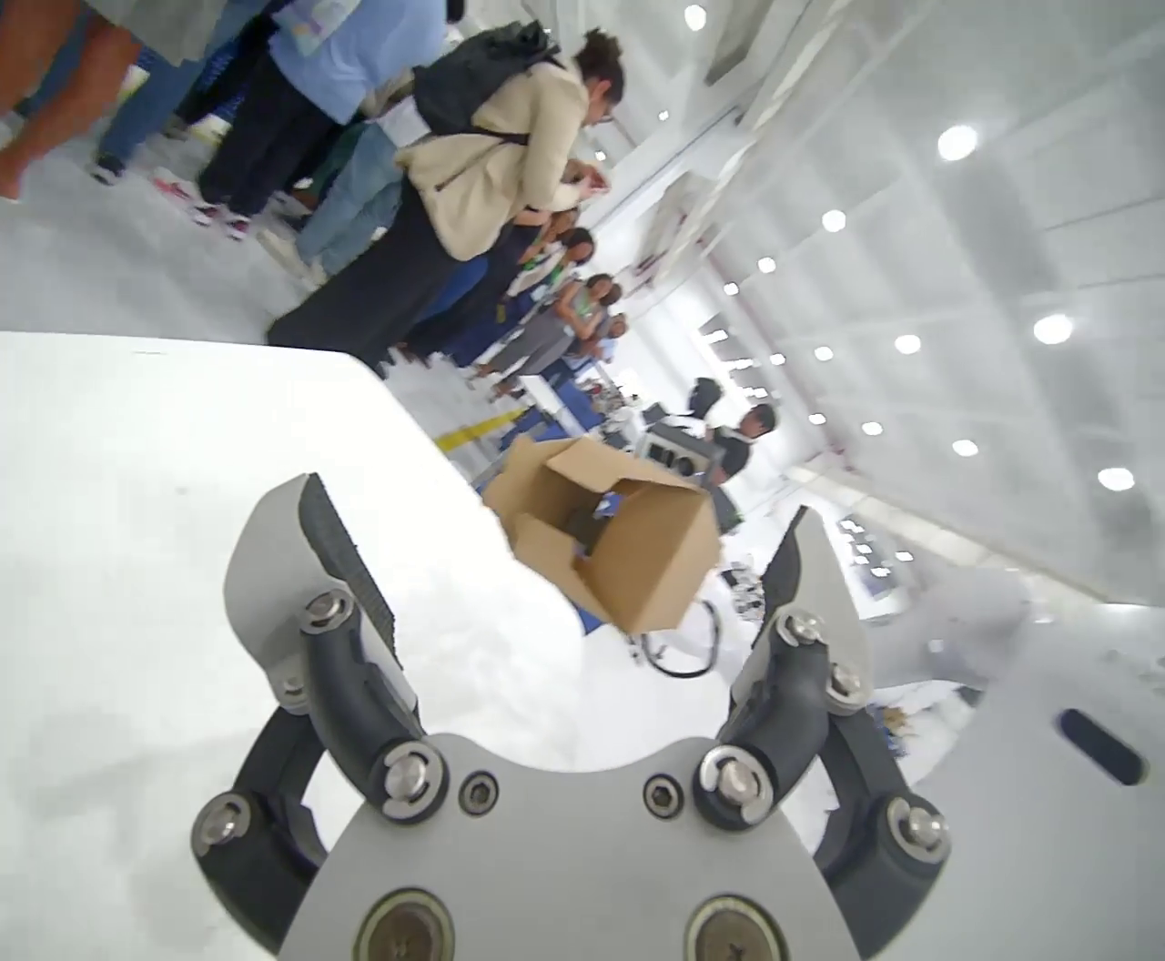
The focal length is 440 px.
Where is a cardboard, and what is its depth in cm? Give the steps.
Location: (644, 569)
Opposite edges: (562, 589), (641, 459)
Size in pixels = √((641 - 562)² + (589 - 459)²) = 152 px
True size ≈ 8.0 cm
Depth = focal length · true size / size in pixels = 440 · 8.0 / 152 = 23.2 cm
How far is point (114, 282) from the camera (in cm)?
124.3
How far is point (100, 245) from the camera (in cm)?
127.1
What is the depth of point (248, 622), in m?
0.076
